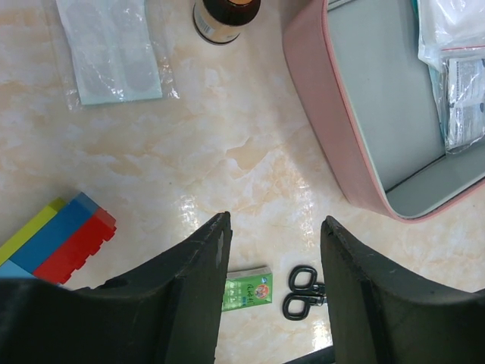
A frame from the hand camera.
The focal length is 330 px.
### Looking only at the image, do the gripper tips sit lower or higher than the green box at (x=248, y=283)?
Higher

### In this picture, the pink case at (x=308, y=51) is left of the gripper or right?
Right

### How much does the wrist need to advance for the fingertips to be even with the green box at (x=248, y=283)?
5.1 cm

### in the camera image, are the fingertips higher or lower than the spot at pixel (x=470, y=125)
Lower

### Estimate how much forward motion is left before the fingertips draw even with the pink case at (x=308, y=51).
17.9 cm

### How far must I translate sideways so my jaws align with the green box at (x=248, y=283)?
Left: 2.5 cm

